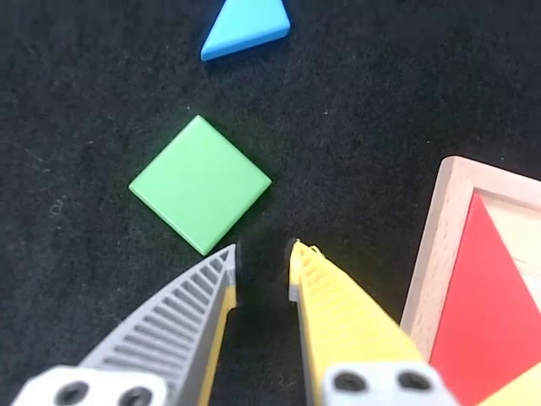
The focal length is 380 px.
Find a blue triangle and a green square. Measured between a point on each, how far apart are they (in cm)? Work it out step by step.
Blue triangle: at (247, 23), depth ≈ 13.8 cm
Green square: at (199, 183), depth ≈ 13.0 cm
Gap across the image ≈ 6.0 cm
Depth gap = 13.8 - 13.0 = 0.8 cm
Distance = √(gap across the image² + depth gap²) = √(6.0² + 0.8²) = 6.1 cm
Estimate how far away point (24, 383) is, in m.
0.129
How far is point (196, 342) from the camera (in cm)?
8.6
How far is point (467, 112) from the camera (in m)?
0.154
